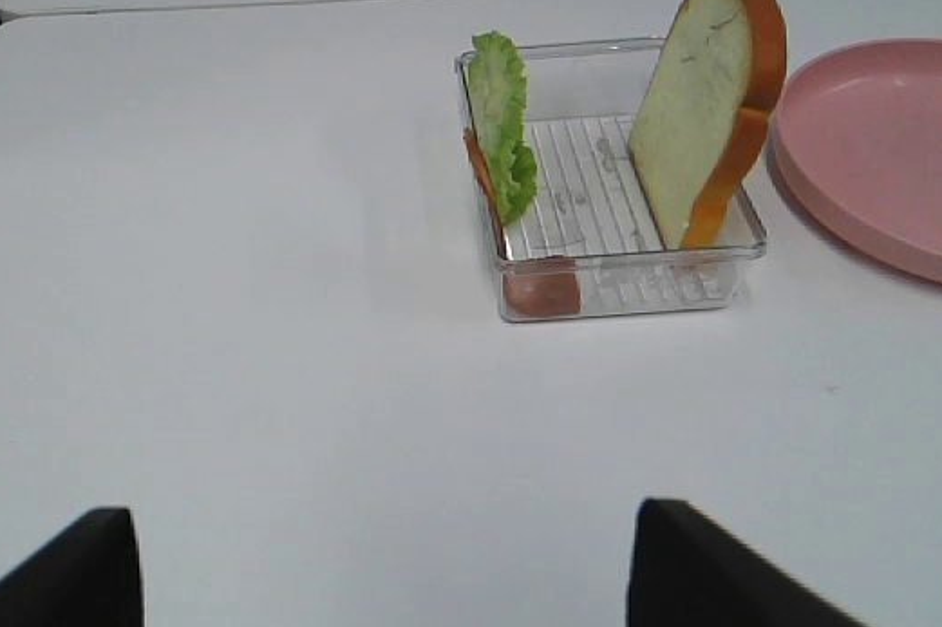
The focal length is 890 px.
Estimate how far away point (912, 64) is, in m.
0.580
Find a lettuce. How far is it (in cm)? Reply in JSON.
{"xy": [503, 118], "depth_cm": 48.3}
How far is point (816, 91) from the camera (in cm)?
57.4
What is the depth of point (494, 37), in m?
0.496
